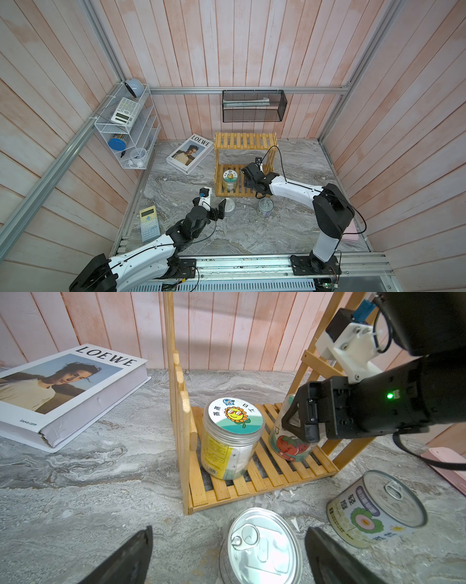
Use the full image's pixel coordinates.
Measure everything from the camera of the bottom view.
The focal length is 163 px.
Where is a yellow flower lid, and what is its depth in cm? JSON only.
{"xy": [233, 434], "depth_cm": 19.1}
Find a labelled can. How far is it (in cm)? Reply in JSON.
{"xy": [375, 509], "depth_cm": 19.6}
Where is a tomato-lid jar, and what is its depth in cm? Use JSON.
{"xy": [288, 446], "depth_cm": 28.0}
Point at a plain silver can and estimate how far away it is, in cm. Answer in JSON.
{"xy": [262, 547], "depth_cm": 15.9}
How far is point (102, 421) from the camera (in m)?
0.310
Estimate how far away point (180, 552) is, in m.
0.195
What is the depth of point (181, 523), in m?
0.215
